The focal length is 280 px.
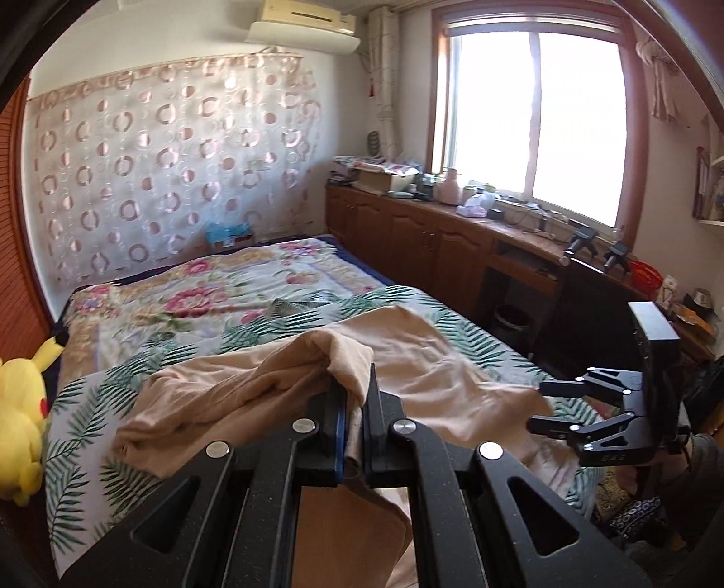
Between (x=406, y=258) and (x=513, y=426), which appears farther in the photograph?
(x=406, y=258)

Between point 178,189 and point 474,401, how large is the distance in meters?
1.98

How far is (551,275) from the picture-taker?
3.339 ft

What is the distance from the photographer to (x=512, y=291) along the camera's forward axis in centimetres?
142.3

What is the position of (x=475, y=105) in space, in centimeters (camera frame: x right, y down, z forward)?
(82.2, -135.8, 141.9)

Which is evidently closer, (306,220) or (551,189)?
(551,189)

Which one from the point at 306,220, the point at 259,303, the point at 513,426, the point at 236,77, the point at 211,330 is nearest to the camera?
the point at 513,426

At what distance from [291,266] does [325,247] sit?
0.29 metres

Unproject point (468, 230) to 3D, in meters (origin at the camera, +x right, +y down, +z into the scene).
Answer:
(0.570, -0.369, 1.289)

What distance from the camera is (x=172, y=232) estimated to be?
1.57 m

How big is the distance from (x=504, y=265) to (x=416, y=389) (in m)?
1.12

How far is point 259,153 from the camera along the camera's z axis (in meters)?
1.70

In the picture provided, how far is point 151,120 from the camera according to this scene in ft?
3.69

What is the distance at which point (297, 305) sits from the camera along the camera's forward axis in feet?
2.84

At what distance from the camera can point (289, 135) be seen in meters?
1.74

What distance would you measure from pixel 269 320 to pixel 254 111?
184.3 cm

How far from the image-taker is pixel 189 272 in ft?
3.67

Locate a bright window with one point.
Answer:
(534,104)
